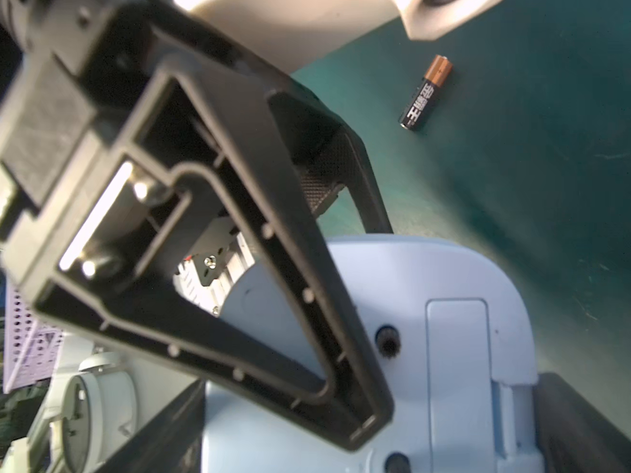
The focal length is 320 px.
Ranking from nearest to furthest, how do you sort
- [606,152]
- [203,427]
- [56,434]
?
1. [203,427]
2. [606,152]
3. [56,434]

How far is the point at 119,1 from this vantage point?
66mm

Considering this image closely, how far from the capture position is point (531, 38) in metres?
0.167

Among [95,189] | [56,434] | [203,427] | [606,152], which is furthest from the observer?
[56,434]

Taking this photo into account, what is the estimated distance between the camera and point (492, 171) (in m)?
0.181

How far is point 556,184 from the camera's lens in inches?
6.20

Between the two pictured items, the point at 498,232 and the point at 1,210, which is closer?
the point at 1,210

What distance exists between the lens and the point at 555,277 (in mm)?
157

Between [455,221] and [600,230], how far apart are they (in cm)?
7.6

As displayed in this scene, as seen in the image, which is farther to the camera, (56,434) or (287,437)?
(56,434)

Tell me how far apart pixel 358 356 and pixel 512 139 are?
16.7cm

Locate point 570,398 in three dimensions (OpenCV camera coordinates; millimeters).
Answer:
(66, 39, 76)

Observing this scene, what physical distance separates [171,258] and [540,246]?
6.95 inches

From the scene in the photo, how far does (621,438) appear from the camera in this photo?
0.213 feet

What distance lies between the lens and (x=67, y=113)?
0.070 m

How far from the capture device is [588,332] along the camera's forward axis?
146mm

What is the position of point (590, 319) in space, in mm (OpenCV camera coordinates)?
(139, 39, 146)

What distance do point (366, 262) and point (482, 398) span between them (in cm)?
4.5

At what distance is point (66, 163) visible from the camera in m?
0.072

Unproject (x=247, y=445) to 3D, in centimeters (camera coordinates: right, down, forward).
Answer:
(-1.6, 4.9, 8.9)

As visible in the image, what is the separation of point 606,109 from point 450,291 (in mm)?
148

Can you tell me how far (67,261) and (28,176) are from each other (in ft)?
0.062

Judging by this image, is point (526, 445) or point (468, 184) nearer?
point (526, 445)
